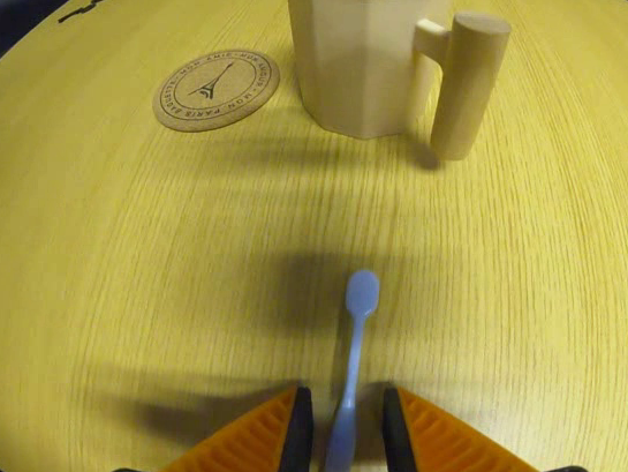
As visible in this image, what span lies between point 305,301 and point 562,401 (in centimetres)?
13.1

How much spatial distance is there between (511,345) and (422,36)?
0.512 ft

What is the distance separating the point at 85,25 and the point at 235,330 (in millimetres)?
479

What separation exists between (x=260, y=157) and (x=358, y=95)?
66mm

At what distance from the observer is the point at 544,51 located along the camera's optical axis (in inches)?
9.10

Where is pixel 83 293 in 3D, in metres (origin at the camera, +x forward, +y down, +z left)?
(0.172, 0.035, 0.127)

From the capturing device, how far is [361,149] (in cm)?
19.6

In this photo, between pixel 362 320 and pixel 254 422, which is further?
pixel 362 320

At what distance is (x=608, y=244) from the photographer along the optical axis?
0.506 feet

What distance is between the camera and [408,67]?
0.494ft

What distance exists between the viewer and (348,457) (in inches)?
4.81

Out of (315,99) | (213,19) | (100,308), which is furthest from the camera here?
(213,19)

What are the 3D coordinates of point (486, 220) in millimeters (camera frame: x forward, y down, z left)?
(169, -8, -85)

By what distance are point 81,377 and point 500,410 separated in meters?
0.20

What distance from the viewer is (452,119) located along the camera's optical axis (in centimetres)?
14.1

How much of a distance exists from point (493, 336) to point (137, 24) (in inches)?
17.52

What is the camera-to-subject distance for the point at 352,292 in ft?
0.51

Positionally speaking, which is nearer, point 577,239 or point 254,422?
point 254,422

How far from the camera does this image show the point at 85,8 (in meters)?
0.38

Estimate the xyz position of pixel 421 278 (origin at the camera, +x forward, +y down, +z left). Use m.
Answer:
(0.159, 0.022, -0.048)

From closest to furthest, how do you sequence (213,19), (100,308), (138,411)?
(138,411) → (100,308) → (213,19)

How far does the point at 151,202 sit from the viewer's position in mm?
193
